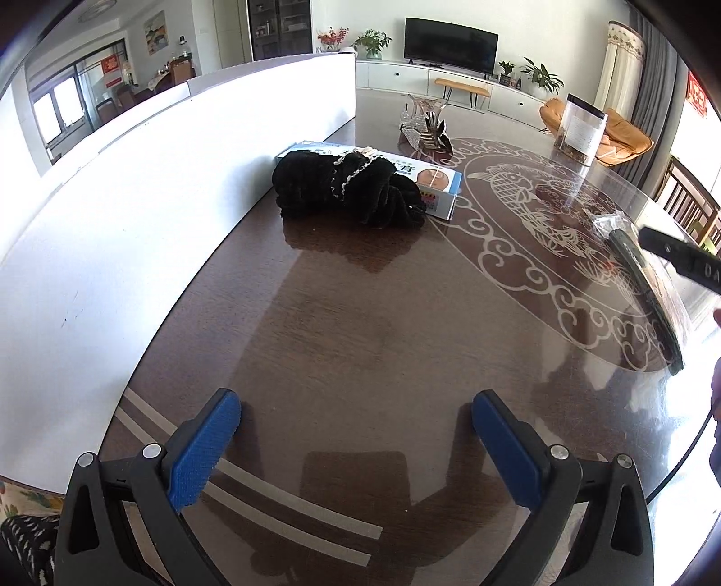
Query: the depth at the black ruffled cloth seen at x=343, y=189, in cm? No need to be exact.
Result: 17
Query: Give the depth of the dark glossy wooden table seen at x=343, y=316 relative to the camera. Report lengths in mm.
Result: 151
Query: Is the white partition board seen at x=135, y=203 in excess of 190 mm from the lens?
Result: No
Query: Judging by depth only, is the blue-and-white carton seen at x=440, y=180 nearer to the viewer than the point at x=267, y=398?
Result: No
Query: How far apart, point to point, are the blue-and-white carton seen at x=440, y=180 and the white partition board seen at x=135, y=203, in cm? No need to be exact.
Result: 20
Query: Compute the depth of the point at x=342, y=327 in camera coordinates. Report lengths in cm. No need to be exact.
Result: 15
